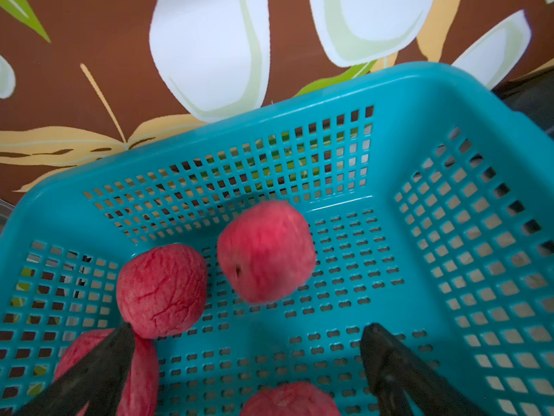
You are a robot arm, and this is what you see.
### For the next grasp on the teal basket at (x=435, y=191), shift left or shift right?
Right

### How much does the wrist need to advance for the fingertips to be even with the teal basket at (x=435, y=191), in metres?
0.089 metres

